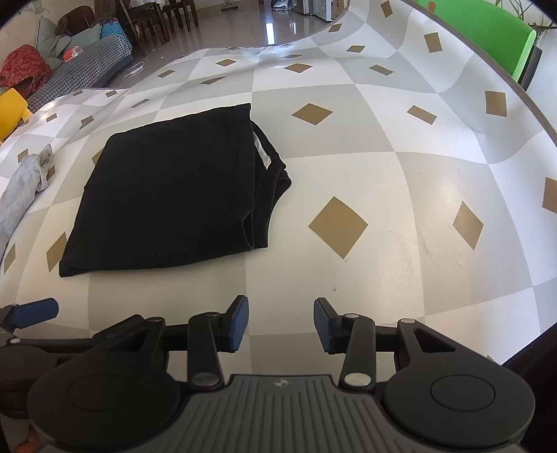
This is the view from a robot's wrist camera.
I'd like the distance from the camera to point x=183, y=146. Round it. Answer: 27 cm
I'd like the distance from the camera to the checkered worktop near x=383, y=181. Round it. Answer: 26 cm
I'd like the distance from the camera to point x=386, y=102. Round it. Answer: 34 cm
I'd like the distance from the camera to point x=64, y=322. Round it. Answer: 21 cm
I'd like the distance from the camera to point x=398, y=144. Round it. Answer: 29 cm
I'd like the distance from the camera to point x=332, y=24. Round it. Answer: 62 cm
